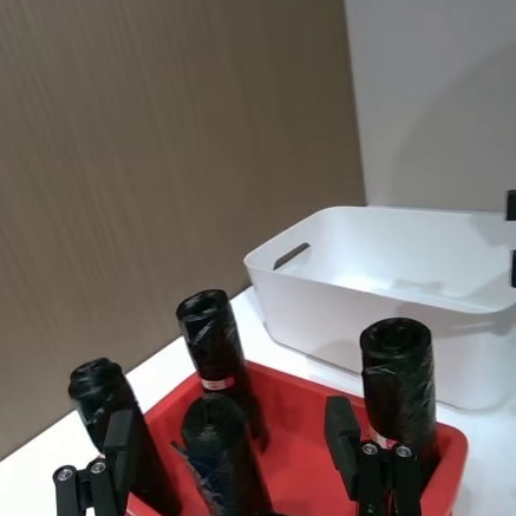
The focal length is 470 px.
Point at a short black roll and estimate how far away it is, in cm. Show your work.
Position in the image: (396, 344)
Edge pixels: (365, 403), (434, 398)
Span in pixels = √((434 - 365)² + (403 - 398)²) = 69 px
Real span ≈ 4.2 cm
Depth = focal length · real span / span in pixels = 470 · 4.2 / 69 = 28.6 cm
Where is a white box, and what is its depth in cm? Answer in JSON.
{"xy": [346, 269], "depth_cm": 67.3}
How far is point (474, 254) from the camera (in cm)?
53.8
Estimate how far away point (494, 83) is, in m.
0.70
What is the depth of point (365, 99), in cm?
85.5
